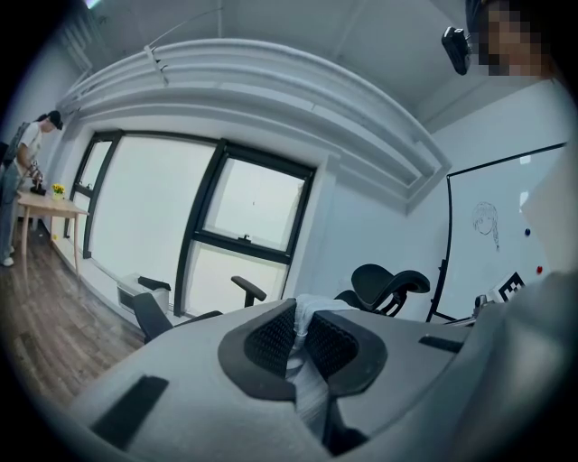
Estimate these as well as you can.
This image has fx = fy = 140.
<question>Estimate the camera's range to pixel (195, 224). Give it in cm. Return JSON.</question>
<answer>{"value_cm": 98.9}</answer>
<question>Tell me which of pixel (173, 209) and pixel (240, 284) sits nearer to the lens. Return JSON.</question>
<answer>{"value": "pixel (240, 284)"}</answer>
<question>How far back from the lens is pixel (275, 244), in cm? Return JSON.</question>
<answer>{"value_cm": 118.7}</answer>
<question>What is the depth value of pixel (340, 143), in cm? Return JSON.</question>
<answer>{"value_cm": 103.5}</answer>
<question>Checking: how far is pixel (195, 224) from pixel (176, 292), in cm? Return JSON.</question>
<answer>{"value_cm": 62.7}</answer>
<question>Pixel (176, 292) is how far from the camera, in cm? Return JSON.</question>
<answer>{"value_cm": 90.5}</answer>
<question>Guess how far pixel (358, 213) is from the lens. Give it in cm. Return JSON.</question>
<answer>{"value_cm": 104.3}</answer>
